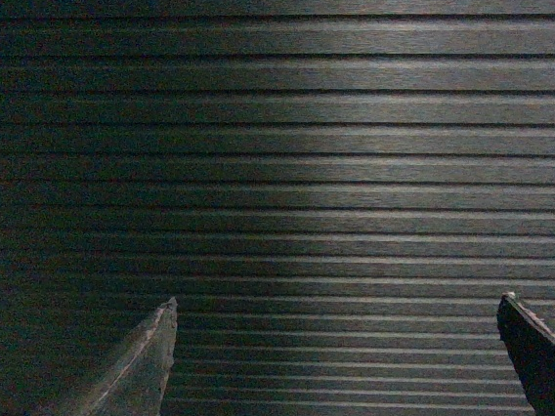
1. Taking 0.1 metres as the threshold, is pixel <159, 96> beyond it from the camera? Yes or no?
Yes
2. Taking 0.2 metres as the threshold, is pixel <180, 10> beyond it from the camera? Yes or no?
Yes
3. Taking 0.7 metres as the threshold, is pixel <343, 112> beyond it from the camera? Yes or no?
No
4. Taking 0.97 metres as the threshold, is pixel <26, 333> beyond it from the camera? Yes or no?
No
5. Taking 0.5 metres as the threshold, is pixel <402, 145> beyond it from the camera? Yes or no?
No
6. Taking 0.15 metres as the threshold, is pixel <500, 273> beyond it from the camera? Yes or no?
Yes
